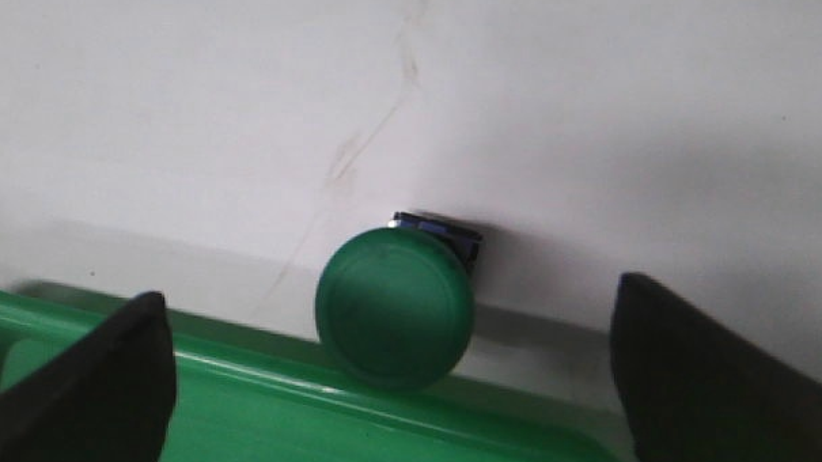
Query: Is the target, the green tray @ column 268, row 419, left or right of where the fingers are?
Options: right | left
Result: left
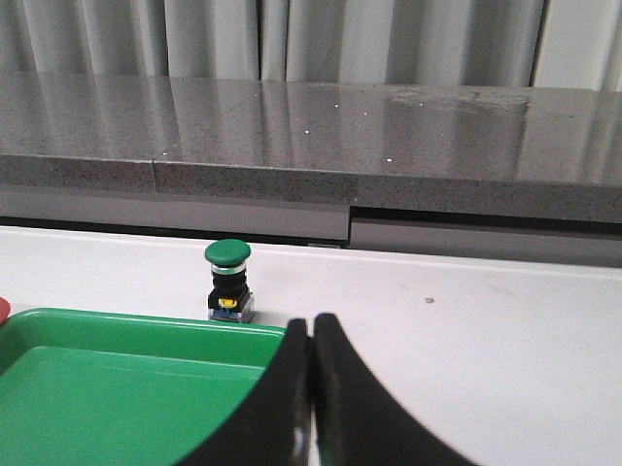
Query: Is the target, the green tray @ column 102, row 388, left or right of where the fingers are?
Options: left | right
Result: left
